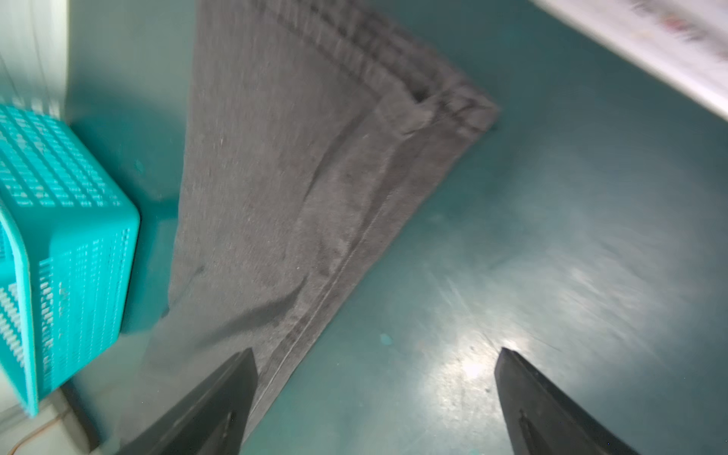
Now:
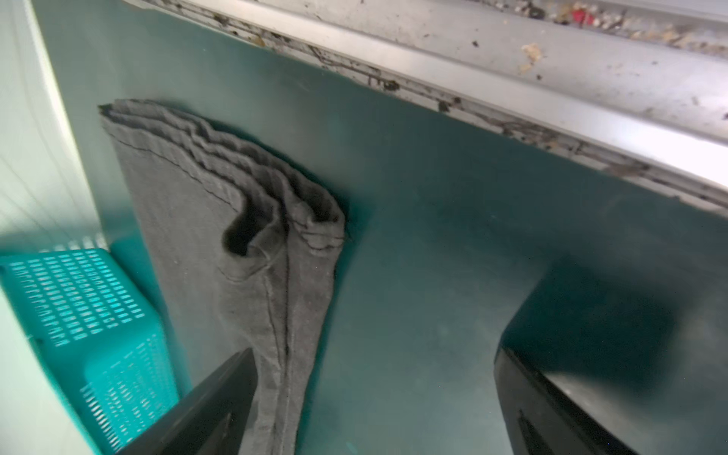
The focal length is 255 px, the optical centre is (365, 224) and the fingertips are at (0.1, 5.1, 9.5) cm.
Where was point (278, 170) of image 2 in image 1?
[434, 56]
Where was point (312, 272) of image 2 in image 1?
[435, 156]
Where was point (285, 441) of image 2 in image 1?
[297, 339]
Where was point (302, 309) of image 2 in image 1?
[401, 193]
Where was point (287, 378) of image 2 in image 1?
[342, 267]
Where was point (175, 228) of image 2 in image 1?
[243, 101]
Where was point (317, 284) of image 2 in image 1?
[435, 169]
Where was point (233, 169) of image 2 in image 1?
[382, 45]
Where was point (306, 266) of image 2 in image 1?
[432, 150]
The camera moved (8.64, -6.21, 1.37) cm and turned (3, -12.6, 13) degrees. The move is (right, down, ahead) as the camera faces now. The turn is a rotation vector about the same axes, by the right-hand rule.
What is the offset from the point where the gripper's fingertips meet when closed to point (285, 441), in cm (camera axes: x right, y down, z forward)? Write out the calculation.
Match in image 1: (297, 339)
Lens distortion: small
Without the rotation = (297, 339) rotated by (-3, 12.6, -13) degrees = (382, 359)
Shift in x = 382 − 285 = 97 px
Pixels from centre = 382 − 365 = 17 px
Depth = (focal length × move right − pixels from centre × move ahead) / shift = (255 × 8.64 − 17 × 1.37) / 97 = (2203.2 − 23.29) / 97 = 2179.91 / 97 = 22.5 cm
Right of the camera ≈ -7.1 cm
Down from the camera ≈ 17.9 cm
From the fingertips = (right, down, depth) − fingertips = (-7.1, 17.9, 22.5) − (0.1, 5.1, 9.5) = (-7.2, 12.8, 13.0) cm
Would closing now pinch that exact spot? no
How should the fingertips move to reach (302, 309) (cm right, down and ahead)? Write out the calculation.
Match in image 1: (401, 193)
Lens distortion: small
Without the rotation = (401, 193) rotated by (-3, 12.6, -13) degrees = (453, 191)
Shift in x = 453 − 302 = 151 px
Pixels from centre = 453 − 365 = 88 px
Depth = (focal length × move right − pixels from centre × move ahead) / shift = (255 × 8.64 − 88 × 1.37) / 151 = (2203.2 − 120.56) / 151 = 2082.64 / 151 = 13.8 cm
Right of the camera ≈ -3.5 cm
Down from the camera ≈ 4.3 cm
From the fingertips = (right, down, depth) − fingertips = (-3.5, 4.3, 13.8) − (0.1, 5.1, 9.5) = (-3.6, -0.8, 4.3) cm
Would closing now pinch that exact spot? no
